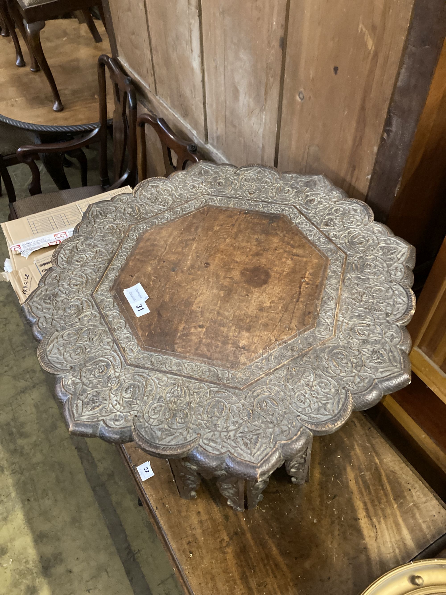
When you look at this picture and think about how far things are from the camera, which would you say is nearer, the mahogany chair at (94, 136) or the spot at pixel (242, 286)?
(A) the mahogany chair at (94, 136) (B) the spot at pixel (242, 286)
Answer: B
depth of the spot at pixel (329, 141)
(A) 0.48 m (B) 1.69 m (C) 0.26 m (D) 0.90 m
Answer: B
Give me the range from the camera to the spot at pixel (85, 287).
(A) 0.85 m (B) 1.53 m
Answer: B
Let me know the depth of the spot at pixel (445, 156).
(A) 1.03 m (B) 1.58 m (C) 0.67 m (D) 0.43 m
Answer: B
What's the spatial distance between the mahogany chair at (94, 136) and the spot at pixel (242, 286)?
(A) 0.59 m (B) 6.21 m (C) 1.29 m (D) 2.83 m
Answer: C
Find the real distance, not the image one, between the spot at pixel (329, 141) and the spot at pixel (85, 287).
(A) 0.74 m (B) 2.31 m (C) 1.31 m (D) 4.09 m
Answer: A
